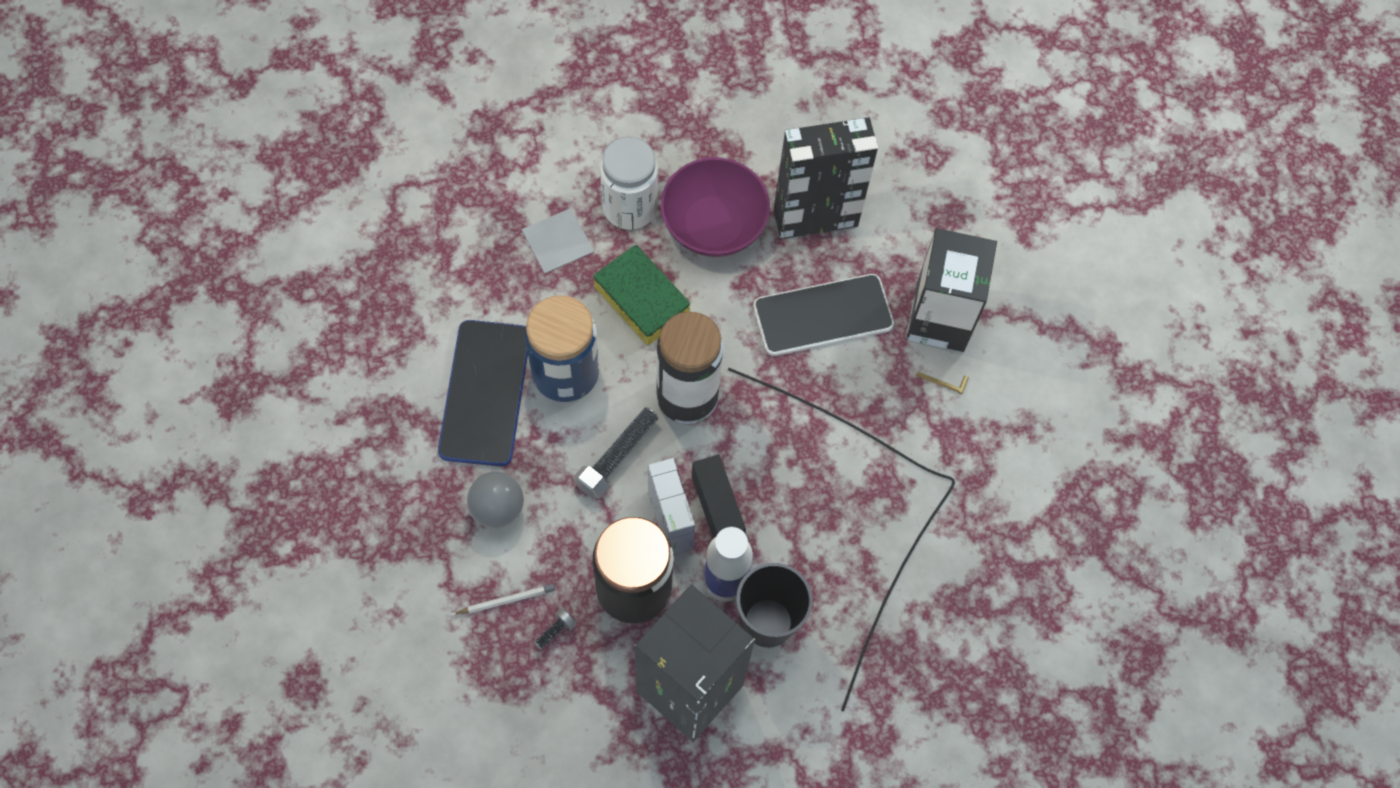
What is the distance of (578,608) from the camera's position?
159.9 centimetres

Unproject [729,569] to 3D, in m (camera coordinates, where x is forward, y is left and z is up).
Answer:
(1.514, -0.028, -0.165)

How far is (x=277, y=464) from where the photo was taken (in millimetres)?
1647

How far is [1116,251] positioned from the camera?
1768mm

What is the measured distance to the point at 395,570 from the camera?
1.609m

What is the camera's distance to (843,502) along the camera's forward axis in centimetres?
164.9

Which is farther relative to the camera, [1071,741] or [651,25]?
[651,25]

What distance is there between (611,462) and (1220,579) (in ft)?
2.065

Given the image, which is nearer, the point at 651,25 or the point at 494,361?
the point at 494,361

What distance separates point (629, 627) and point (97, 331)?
64.8 cm

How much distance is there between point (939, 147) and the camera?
5.943 feet

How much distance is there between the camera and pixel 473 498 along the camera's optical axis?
158.9cm

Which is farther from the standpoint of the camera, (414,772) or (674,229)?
(674,229)

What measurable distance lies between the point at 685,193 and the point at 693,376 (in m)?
0.291

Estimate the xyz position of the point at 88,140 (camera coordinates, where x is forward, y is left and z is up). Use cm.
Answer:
(178.3, 67.9, 28.1)

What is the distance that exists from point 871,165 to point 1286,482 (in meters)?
0.544

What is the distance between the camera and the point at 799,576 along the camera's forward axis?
1525 millimetres
